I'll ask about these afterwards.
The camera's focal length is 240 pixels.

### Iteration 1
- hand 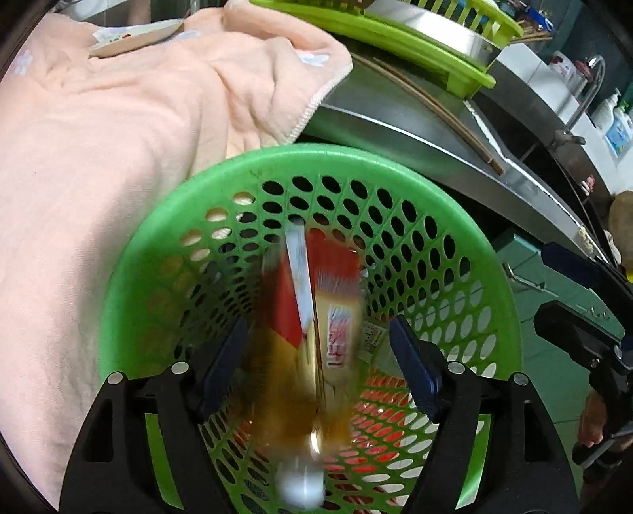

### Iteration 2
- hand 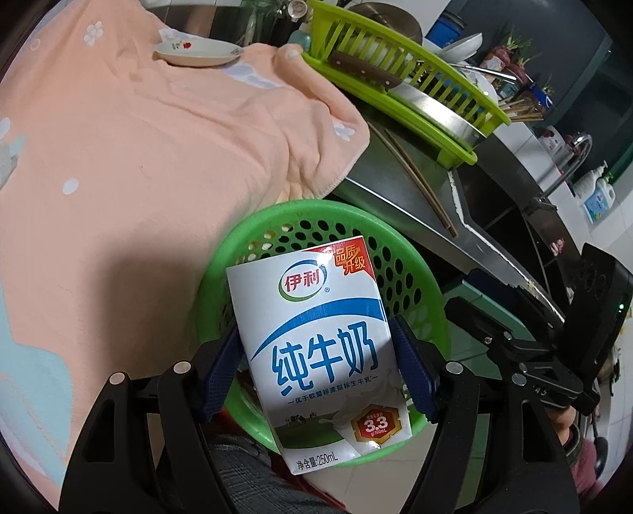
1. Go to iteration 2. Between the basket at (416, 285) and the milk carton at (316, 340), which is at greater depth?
basket
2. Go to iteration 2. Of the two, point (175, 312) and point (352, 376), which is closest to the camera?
point (352, 376)
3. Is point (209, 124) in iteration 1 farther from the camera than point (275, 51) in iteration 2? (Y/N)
N.
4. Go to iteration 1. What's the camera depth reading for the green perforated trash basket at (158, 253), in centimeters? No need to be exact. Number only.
11
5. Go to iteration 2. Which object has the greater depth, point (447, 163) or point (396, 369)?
point (447, 163)
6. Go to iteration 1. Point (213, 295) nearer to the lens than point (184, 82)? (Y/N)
N.
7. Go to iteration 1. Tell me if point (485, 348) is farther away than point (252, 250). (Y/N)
N.
